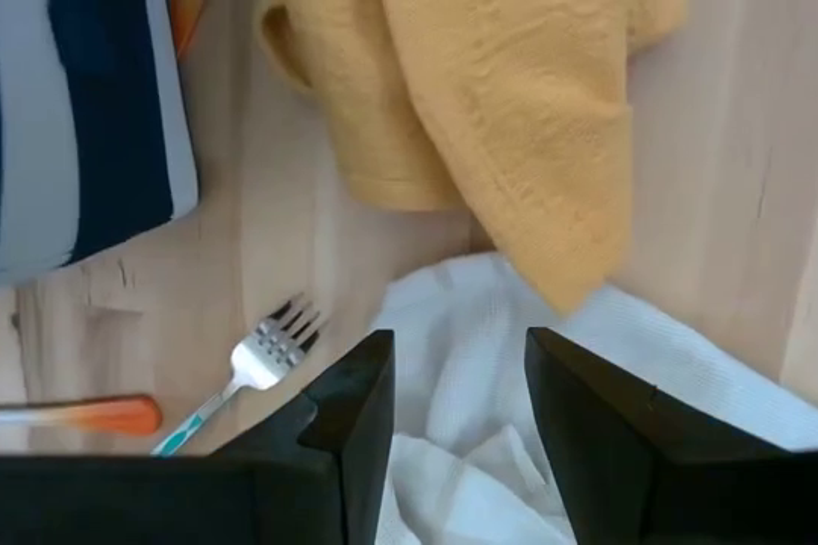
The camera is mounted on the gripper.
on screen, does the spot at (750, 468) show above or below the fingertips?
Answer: Below.
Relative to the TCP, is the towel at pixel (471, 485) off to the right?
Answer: Yep.
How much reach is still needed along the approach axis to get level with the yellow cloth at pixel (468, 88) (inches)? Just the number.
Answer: 3.0
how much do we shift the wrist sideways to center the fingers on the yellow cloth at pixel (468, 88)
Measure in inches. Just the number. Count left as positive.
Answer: -0.3
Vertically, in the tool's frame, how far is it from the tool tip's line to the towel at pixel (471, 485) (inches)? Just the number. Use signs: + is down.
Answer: 4.7
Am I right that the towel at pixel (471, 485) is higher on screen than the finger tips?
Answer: Nope.
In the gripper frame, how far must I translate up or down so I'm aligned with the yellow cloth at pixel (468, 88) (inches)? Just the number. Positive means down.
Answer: -2.2
